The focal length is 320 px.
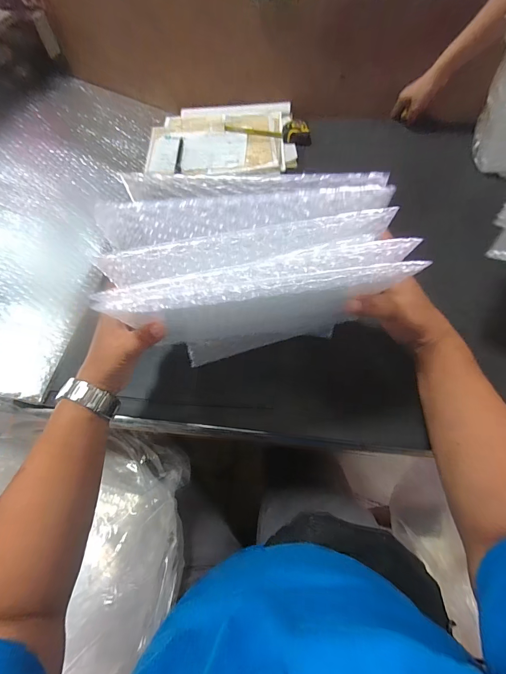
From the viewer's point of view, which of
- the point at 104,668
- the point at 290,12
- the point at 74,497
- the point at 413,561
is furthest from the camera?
the point at 290,12

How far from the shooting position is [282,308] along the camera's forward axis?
0.474 m

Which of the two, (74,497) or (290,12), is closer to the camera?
(74,497)

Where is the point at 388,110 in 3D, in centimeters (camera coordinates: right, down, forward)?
(33.7, -56.4, 78.9)

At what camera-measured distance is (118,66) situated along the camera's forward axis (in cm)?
77.6

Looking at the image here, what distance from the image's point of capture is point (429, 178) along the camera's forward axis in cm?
81.1

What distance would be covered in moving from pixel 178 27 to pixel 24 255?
635mm

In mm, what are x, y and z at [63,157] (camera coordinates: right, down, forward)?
(-396, -376, 664)

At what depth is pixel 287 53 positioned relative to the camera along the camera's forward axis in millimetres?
741

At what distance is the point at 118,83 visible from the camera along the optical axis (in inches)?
31.51

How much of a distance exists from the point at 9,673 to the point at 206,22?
1.048 meters

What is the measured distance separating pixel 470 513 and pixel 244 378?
27.6cm

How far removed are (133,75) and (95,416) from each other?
0.881m

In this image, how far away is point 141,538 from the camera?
16.15 inches

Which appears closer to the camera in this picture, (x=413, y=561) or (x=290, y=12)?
(x=413, y=561)

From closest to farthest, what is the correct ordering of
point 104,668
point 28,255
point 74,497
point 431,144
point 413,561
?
1. point 74,497
2. point 104,668
3. point 413,561
4. point 28,255
5. point 431,144

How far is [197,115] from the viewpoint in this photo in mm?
806

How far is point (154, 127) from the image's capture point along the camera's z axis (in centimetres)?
79.7

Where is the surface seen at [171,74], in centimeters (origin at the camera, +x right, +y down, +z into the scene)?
(-20.3, -65.2, 78.8)

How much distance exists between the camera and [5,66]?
679mm

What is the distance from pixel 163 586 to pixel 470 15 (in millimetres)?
1123

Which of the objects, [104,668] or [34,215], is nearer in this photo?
[104,668]

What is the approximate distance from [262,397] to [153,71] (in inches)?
33.74
